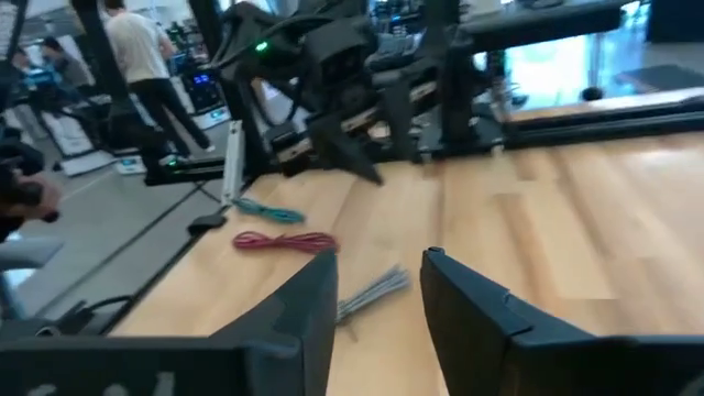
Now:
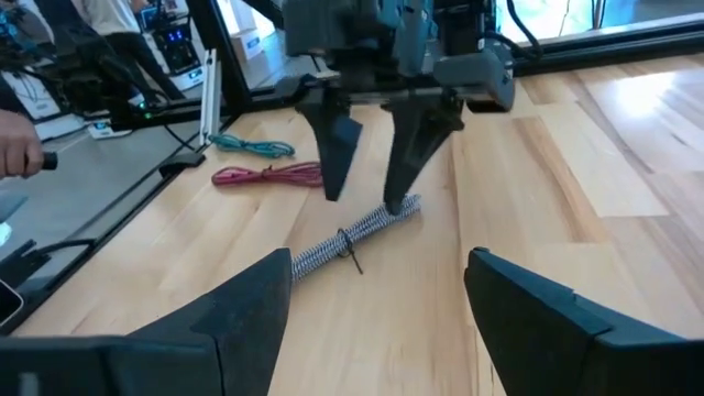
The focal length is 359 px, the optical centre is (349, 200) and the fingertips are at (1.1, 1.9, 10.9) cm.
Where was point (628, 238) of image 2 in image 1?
[579, 318]
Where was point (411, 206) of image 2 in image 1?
[402, 282]
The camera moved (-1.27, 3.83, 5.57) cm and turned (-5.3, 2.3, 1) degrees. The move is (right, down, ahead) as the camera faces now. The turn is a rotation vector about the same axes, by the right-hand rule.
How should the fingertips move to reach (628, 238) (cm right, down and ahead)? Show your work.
In image 1: (579, 318)
Lens distortion: small
Corrected for the turn = (579, 318) rotated by (5.3, -2.3, -1) degrees = (556, 276)
Disparity in x = 556 - 628 = -72 px
Pixels from centre = 556 - 349 = 207 px
Depth = (focal length * move right - pixels from centre * move ahead) / disparity = (359 * (-1.27) - 207 * 5.57) / (-72) = (-455.93 - 1152.99) / (-72) = -1608.92 / (-72) = 22.3 cm
Right of the camera ≈ 17.6 cm
Down from the camera ≈ 2.4 cm
From the fingertips = (right, down, depth) - fingertips = (17.6, 2.4, 22.3) - (1.1, 1.9, 10.9) = (16.5, 0.5, 11.4) cm
Between the fingers? no
